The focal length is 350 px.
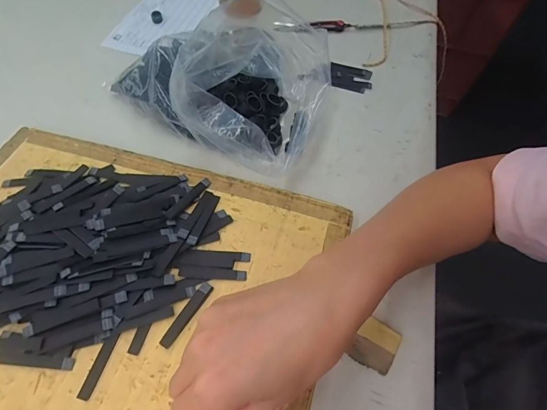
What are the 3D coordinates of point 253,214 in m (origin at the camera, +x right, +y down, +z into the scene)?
(-0.020, 0.010, 0.352)

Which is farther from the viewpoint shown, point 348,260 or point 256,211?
point 256,211

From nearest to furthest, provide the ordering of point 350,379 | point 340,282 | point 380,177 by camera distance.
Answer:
point 340,282 → point 350,379 → point 380,177

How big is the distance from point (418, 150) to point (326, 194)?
13.0 centimetres

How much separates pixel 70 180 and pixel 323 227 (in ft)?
0.859

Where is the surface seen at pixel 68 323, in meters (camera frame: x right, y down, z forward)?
(-0.167, 0.096, 0.287)

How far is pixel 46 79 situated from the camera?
2.284 ft

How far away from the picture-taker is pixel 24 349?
279 mm

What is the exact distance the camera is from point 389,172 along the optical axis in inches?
15.88

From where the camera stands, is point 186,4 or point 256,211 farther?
point 186,4

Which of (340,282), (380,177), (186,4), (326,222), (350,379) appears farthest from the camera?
(186,4)

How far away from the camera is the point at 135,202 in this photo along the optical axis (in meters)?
0.342

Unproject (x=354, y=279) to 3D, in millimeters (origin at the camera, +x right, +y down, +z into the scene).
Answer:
(52, 47, 224)

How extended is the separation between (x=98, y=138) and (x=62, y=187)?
450mm

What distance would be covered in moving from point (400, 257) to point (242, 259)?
144mm

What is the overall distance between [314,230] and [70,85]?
0.639m

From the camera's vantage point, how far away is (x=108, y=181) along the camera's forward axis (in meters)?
0.366

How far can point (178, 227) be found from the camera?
1.118 feet

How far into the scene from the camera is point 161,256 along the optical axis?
318 mm

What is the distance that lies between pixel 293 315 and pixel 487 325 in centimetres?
35.3

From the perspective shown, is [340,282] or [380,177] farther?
[380,177]

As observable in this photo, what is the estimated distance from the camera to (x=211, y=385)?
0.624 ft

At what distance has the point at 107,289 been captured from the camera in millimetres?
301
